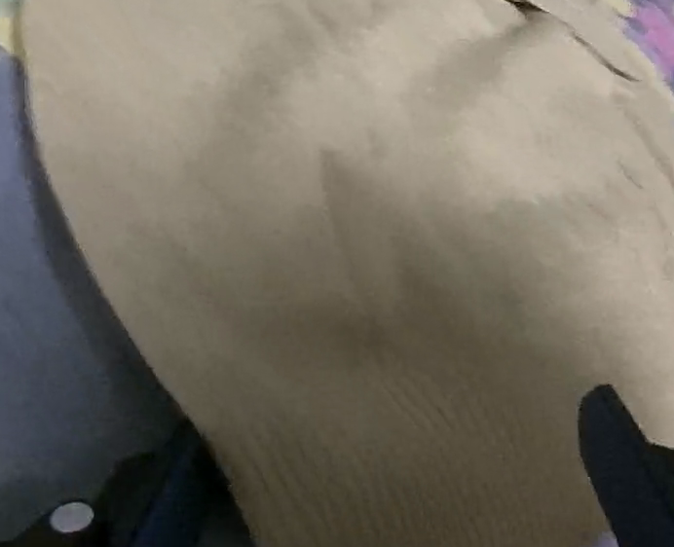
Please report the distance between the lens and the spot at pixel 248,254. (Unit: mm) Roughly is fine.
138 mm.
which one is more distant the spot at pixel 503,394 or the spot at pixel 131,495
The spot at pixel 503,394.
What is the distance between the camera and the spot at pixel 439,250, in mm? Roughly is fine.
169 mm.
What distance separates the spot at pixel 380,65 from the spot at pixel 145,373, in mm? Roughly is fine.
132 mm.
Is the separation between the spot at pixel 145,373 and the camera under 54 mm? (Y/N)
N.
I need to know which of the spot at pixel 380,65 and the spot at pixel 601,89 is farther from the camera.
The spot at pixel 601,89.
